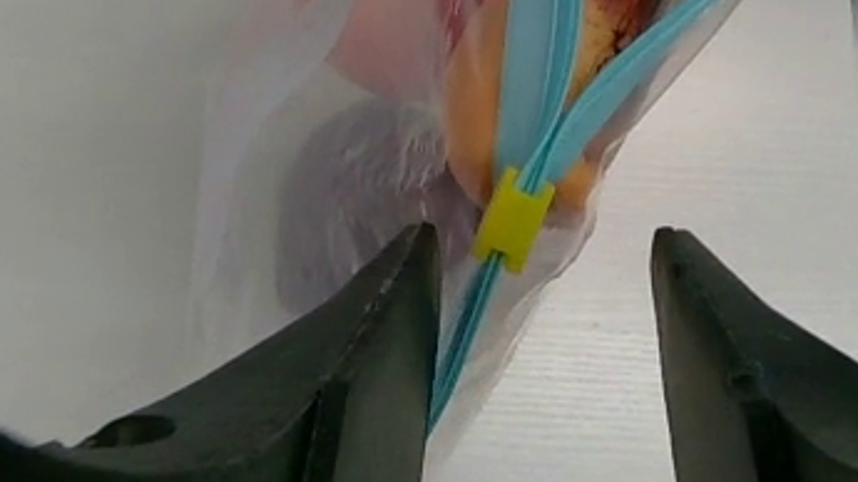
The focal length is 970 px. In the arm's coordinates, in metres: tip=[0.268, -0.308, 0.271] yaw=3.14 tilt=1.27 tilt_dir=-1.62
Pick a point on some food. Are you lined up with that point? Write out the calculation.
Food: at (620, 16)
Going straight down, the gripper lands at: (553, 256)
Error right in the picture ≈ 0.009 m
Error up in the picture ≈ 0.038 m
Picture right, in the arm's axes = (cos(yaw), sin(yaw)) = (cos(3.14), sin(3.14)) = (-1.000, 0.002)
Picture up, in the arm's axes = (-sin(yaw), cos(yaw)) = (-0.002, -1.000)
Move = error right × picture right + error up × picture up = 0.009 × (-1.000, 0.002) + 0.038 × (-0.002, -1.000) = (-0.009, -0.038) m
Target = tip + move = (0.268, -0.308) + (-0.009, -0.038) = (0.259, -0.346) m
Distance to move = √((-0.009)² + (-0.038)²) = 0.039 m
Lined up (within 0.02 m)? 0.039 ≥ 0.02, so no
